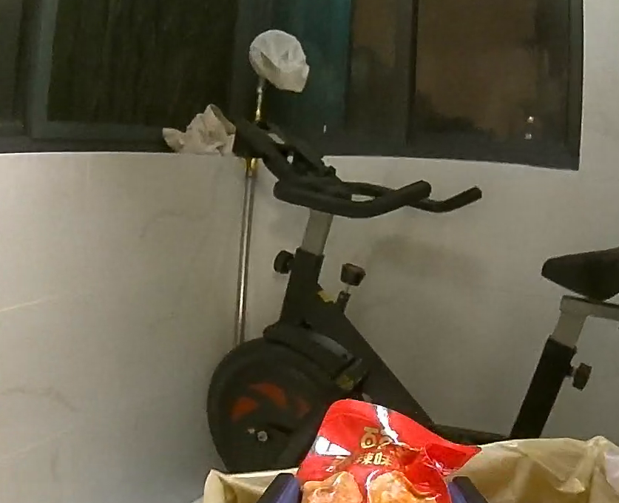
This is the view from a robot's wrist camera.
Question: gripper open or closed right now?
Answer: It's not fully closed; the two dark tips are apart with the red packet between them.

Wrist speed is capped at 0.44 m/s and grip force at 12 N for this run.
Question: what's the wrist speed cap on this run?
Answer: 0.44 m/s

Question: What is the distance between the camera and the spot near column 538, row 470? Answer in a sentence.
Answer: From the viewpoint of this photo, the spot near column 538, row 470 is 1.1 feet away.

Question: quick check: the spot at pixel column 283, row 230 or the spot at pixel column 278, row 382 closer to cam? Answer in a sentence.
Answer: Comparing how far the spot at pixel column 283, row 230 and the spot at pixel column 278, row 382 are from the camera, the nearer is the spot at pixel column 278, row 382.

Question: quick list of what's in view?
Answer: A black exercise bike, a red snack packet, a beige liner, a metal pole with a white cover on top, a crumpled pale cloth or bag, dark windows and a pale wall.

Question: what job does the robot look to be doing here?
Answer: It seems to be dropping a red snack packet into a lined bin or picking it out of one.

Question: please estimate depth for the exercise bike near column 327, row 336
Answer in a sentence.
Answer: From the look of it, the exercise bike near column 327, row 336 is 3.9 feet from the camera.

